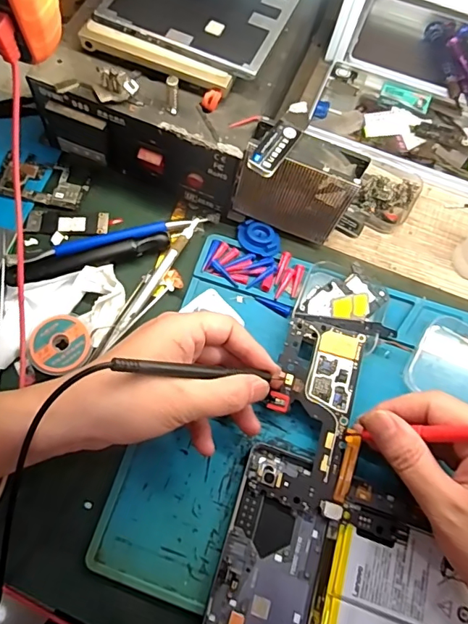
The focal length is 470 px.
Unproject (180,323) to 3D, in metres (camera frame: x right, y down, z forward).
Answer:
(-0.033, 0.007, 0.287)

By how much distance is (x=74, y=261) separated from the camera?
13.91 inches

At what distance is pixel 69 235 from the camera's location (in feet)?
1.223

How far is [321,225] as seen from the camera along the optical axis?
1.191ft

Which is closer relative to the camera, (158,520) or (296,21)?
(158,520)

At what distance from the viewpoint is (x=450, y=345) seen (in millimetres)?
368

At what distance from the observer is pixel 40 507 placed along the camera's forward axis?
30.4cm

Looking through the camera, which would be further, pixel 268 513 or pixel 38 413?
pixel 268 513

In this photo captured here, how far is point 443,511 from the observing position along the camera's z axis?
10.23 inches

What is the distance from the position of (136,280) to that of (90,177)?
104mm

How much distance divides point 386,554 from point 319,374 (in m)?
0.115

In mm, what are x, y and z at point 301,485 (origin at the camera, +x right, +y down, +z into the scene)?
(42, 111, 318)

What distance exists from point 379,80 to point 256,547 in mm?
422

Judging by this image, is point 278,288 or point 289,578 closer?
point 289,578

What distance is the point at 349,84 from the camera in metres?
0.455

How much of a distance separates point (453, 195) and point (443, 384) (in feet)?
0.567

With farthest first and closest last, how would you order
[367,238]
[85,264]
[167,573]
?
1. [367,238]
2. [85,264]
3. [167,573]

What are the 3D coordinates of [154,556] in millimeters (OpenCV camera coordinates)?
(-50, 151, 302)

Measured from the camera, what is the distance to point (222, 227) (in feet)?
1.280

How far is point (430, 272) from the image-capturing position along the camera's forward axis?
0.400m

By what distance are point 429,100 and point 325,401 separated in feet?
1.024

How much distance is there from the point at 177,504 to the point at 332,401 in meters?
0.123

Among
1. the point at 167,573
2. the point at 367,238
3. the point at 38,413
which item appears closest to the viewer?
the point at 38,413
